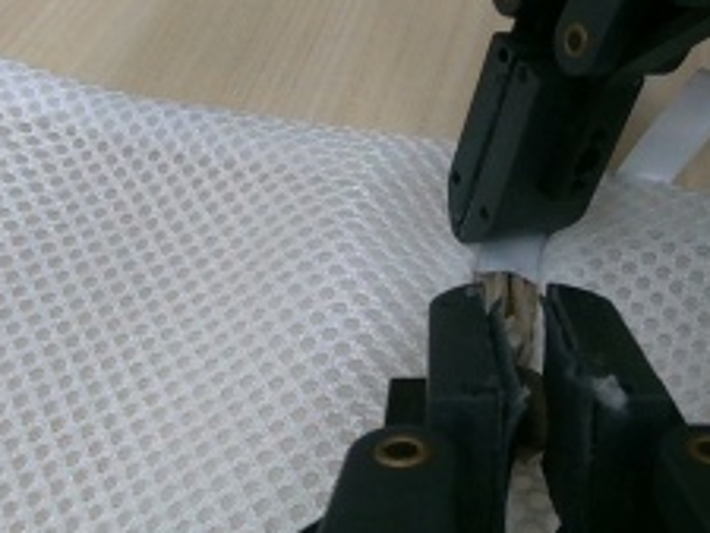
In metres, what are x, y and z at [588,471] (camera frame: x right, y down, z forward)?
(0.024, 0.022, 0.068)

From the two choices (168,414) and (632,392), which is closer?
(632,392)

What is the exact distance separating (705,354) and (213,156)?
0.110 m

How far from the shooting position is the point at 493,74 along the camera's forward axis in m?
0.115

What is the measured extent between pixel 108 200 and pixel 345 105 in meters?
0.057

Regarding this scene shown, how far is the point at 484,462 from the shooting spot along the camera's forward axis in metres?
0.071

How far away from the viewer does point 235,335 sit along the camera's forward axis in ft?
0.441

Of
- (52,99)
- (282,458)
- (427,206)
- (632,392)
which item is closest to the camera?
(632,392)

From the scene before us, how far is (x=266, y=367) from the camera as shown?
0.428 ft

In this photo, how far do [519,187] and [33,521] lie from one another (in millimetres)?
100

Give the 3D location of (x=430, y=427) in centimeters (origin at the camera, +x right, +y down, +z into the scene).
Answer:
(0.8, 1.7, 7.1)

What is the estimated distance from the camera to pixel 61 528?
0.121 m

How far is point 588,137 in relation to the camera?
111 mm

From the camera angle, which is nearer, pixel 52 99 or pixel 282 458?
pixel 282 458

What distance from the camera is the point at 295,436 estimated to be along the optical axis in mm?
122

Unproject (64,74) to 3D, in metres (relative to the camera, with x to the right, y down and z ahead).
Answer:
(-0.069, -0.046, 0.180)

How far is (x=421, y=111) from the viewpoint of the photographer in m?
0.165

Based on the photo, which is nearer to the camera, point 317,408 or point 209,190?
point 317,408

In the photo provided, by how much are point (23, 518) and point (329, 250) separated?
7.0 centimetres

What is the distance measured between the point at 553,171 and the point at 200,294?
7.2cm

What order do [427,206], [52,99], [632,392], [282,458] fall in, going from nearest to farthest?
[632,392] < [282,458] < [427,206] < [52,99]

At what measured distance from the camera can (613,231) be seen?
0.419 feet

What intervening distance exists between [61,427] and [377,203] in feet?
0.235
